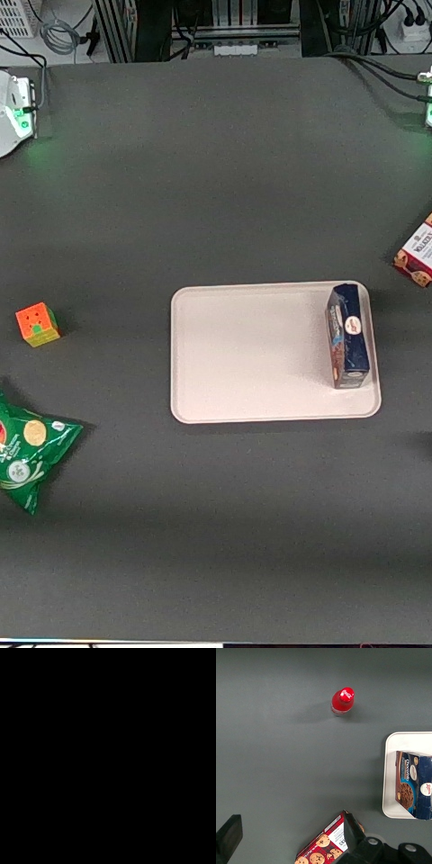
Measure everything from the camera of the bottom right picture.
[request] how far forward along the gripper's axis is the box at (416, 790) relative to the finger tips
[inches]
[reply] 9.2
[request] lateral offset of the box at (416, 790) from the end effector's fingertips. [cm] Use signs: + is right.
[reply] +27.5
